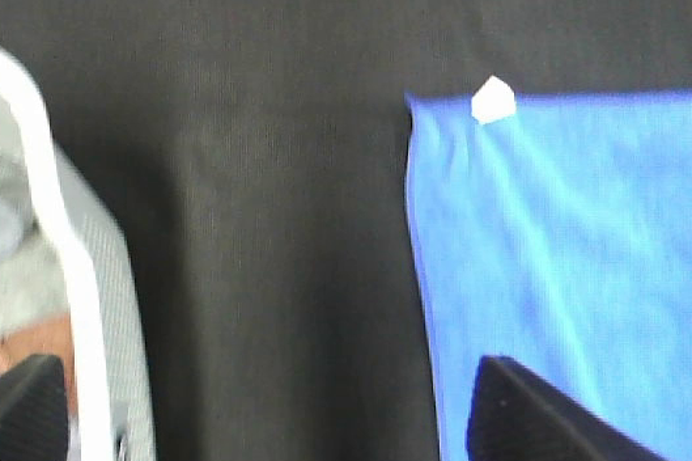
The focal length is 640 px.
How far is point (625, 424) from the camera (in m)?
0.394
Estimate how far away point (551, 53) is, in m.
0.454
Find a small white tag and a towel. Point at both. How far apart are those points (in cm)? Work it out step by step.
Small white tag: at (492, 102), depth ≈ 44.4 cm
Towel: at (551, 211), depth ≈ 42.6 cm
Difference across the image ≈ 8.2 cm
Depth difference = 44.4 - 42.6 = 1.8 cm
Straight-line distance = √(difference across the image² + depth difference²) = √(8.2² + 1.8²) = 8.4 cm
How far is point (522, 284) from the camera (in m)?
0.415
